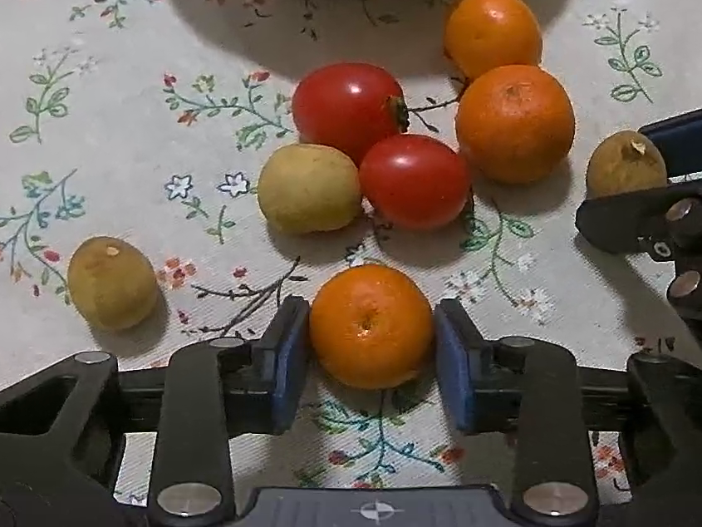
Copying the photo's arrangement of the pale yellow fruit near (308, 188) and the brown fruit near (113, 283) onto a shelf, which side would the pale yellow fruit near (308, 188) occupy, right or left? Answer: right
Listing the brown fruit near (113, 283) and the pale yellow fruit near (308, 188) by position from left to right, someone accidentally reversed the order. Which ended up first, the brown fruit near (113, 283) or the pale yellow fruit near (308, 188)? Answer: the pale yellow fruit
